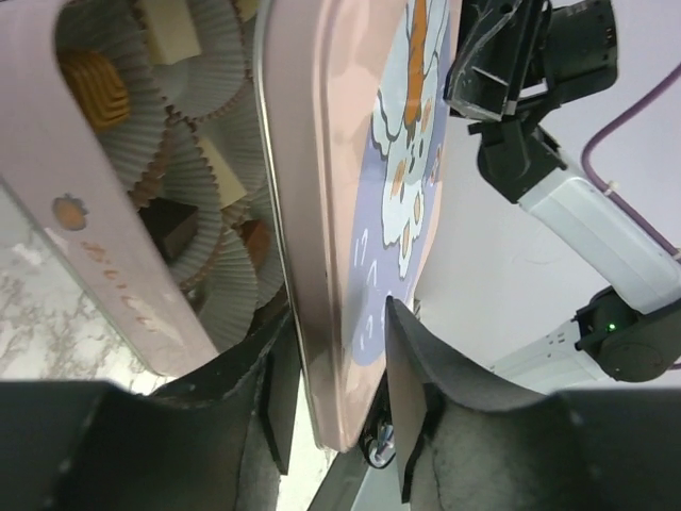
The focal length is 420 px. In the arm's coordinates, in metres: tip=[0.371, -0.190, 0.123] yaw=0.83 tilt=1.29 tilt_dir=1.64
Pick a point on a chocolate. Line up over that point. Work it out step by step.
Chocolate: pixel (171, 223)
Going straight down, the gripper lands at: (341, 308)
Offset right in the image: about 0.006 m, after correcting for the viewing angle (in raw pixels, the point is left of the landing spot)
Offset up in the image: about 0.030 m
Image right, in the arm's axes = (cos(yaw), sin(yaw)) = (cos(0.83), sin(0.83)) = (0.675, 0.738)
Image up, in the arm's axes = (-sin(yaw), cos(yaw)) = (-0.738, 0.675)
Move = offset right * image right + offset up * image up = 0.006 * (0.675, 0.738) + 0.030 * (-0.738, 0.675) = (-0.018, 0.025) m
New position = tip + move = (0.371, -0.190) + (-0.018, 0.025) = (0.353, -0.165) m
Distance to move = sqrt((-0.018)^2 + 0.025^2) = 0.031 m
Lined up to begin with (within 0.02 m)? 0.031 >= 0.02, so no
